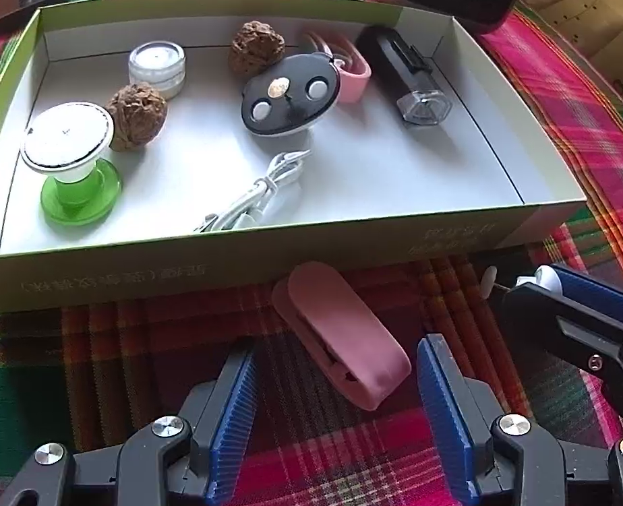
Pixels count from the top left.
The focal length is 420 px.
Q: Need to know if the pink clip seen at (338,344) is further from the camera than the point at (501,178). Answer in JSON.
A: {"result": false}
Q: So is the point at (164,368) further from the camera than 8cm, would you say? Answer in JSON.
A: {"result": true}
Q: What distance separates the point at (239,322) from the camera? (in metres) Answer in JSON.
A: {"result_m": 0.135}
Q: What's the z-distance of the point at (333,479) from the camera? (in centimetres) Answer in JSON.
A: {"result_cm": 11.5}
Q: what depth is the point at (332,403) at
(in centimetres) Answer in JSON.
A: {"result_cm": 12.8}
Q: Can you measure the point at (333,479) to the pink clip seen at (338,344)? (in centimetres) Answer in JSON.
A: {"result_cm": 4.4}
